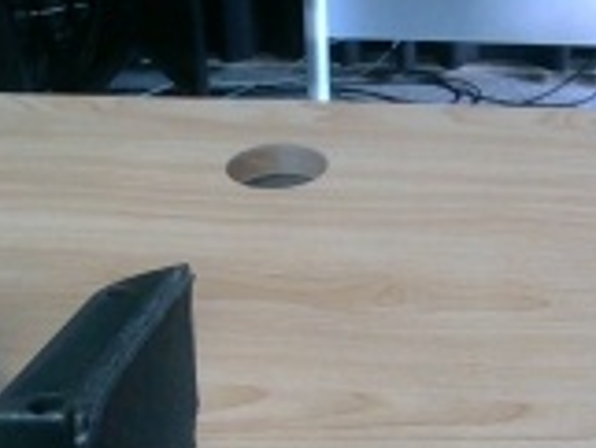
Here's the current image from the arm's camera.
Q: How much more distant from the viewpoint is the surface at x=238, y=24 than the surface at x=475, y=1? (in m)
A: around 0.65 metres
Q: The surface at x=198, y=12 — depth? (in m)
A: around 1.66 metres
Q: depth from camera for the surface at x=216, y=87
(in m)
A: around 2.14 metres
